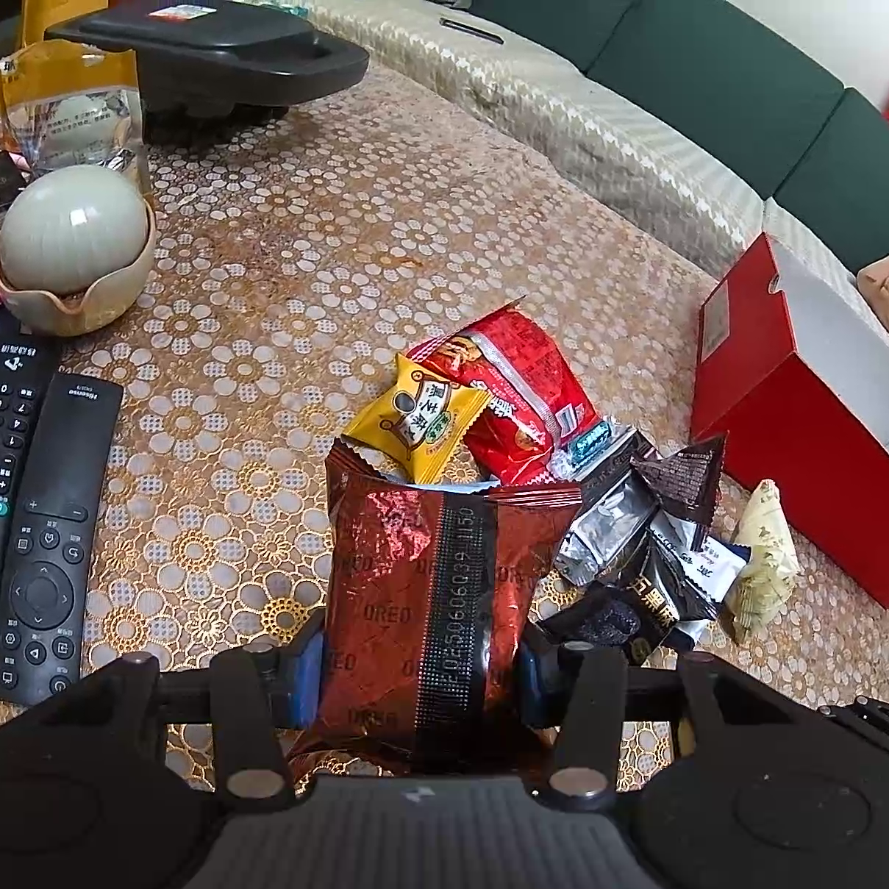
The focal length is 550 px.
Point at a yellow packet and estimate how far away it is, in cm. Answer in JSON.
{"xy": [419, 415], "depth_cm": 25.4}
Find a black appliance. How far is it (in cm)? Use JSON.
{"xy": [218, 52], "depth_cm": 27.9}
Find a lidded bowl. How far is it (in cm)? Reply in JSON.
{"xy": [79, 249], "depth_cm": 20.0}
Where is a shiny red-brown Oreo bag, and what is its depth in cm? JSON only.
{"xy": [423, 558], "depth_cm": 12.8}
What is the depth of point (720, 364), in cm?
36.0
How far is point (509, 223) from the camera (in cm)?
42.2
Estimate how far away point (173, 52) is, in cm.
27.0
